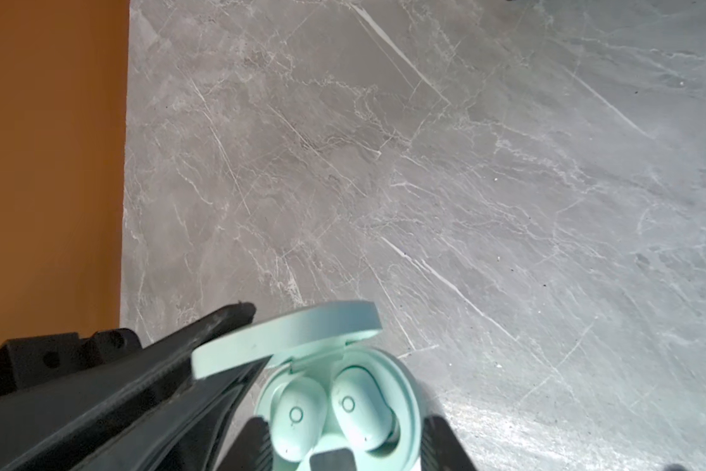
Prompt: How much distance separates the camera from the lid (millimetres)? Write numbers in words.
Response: one hundred eight millimetres

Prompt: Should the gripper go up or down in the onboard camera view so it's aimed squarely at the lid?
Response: up

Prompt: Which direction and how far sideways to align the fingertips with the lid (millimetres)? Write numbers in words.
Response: six millimetres to the left

